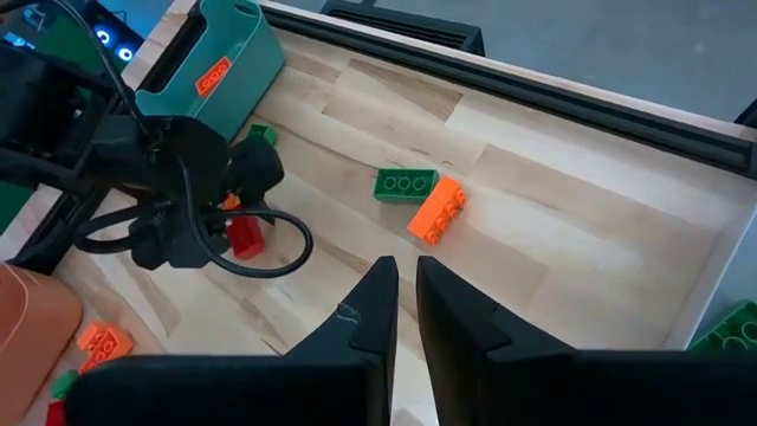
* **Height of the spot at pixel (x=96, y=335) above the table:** 28 millimeters.
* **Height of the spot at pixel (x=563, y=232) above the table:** 0 millimeters.
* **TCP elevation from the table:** 266 millimeters.
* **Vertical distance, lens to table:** 371 millimeters.
